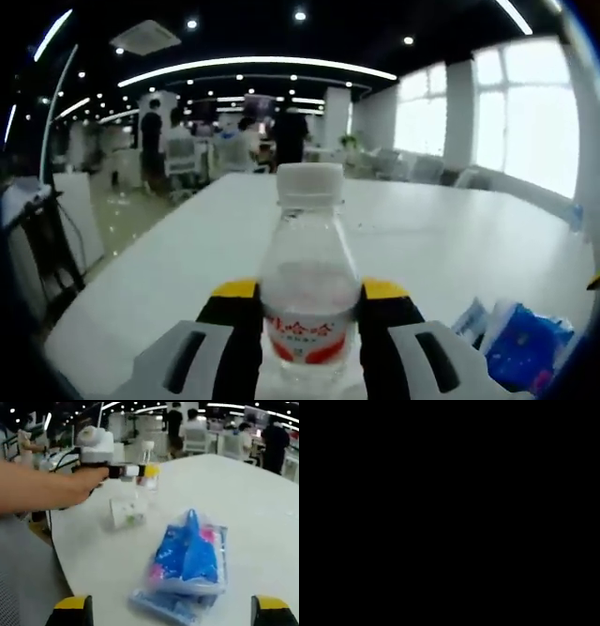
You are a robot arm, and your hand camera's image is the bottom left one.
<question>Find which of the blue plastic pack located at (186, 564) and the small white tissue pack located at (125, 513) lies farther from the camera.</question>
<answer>That's the small white tissue pack.</answer>
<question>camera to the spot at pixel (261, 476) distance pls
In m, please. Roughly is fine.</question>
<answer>About 0.68 metres.</answer>
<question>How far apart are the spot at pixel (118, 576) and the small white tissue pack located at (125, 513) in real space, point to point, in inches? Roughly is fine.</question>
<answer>Around 5 inches, point to point.</answer>
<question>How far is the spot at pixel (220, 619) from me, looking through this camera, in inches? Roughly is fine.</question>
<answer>The camera is 6 inches from the spot at pixel (220, 619).</answer>
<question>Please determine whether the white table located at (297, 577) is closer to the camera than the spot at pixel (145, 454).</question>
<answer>yes</answer>
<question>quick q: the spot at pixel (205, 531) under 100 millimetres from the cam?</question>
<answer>no</answer>
